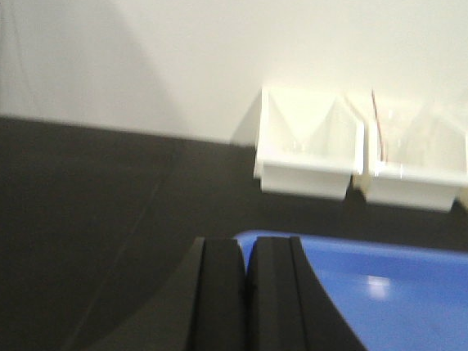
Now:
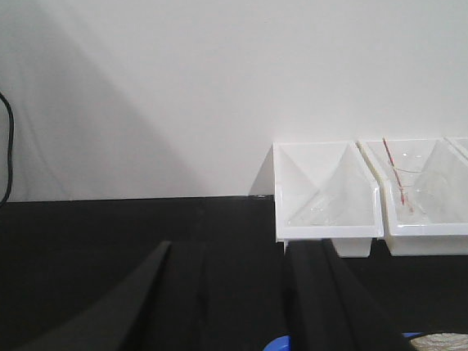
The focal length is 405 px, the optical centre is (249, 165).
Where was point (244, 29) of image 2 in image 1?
out of view
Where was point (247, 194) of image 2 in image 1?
[228, 140]
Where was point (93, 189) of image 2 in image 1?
[70, 110]
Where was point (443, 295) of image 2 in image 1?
[414, 234]
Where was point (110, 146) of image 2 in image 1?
[95, 65]
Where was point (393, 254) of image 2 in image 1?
[367, 200]
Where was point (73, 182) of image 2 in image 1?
[50, 100]
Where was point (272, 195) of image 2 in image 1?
[253, 143]
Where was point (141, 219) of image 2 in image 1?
[116, 142]
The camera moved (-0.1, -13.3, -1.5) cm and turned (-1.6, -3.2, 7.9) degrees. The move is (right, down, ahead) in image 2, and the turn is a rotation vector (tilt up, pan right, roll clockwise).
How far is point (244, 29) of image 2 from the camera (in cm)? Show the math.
Match in image 1: out of view, so can't triangulate
Depth by eye: about 70.3 cm
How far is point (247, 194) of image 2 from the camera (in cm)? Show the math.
Match in image 1: (228, 140)
Lens distortion: small
Corrected for the turn = (228, 140) rotated by (1.6, 3.2, -7.9) degrees = (247, 130)
Disparity in y = 130 - 194 = -64 px
Pixels from centre = 130 - 165 = -35 px
Depth = (focal length * move down - pixels from centre * move ahead) / disparity = (405 * (-13.3) - (-35) * (-1.5)) / (-64) = (-5386.5 - 52.5) / (-64) = -5439 / (-64) = 85.0 cm
